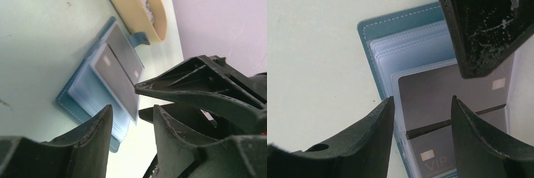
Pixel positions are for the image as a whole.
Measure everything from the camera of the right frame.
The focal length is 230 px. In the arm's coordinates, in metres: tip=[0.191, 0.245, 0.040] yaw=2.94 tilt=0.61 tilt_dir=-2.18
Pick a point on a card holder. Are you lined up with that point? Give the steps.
Card holder: pixel (402, 36)
Spot straight below the gripper: (416, 93)
Offset right in the picture ~ -0.009 m
Offset up in the picture ~ 0.039 m
Picture right, in the arm's axes = (cos(yaw), sin(yaw)) = (cos(2.94), sin(2.94)) = (-0.980, 0.200)
Picture up, in the arm's axes = (-sin(yaw), cos(yaw)) = (-0.200, -0.980)
Move = offset right * picture right + offset up * picture up = -0.009 * (-0.980, 0.200) + 0.039 * (-0.200, -0.980) = (0.001, -0.040) m
New position = tip + move = (0.191, 0.245) + (0.001, -0.040) = (0.192, 0.205) m
Distance to move = sqrt(0.001**2 + (-0.040)**2) = 0.040 m
Lined up (within 0.02 m)? 0.040 >= 0.02, so no
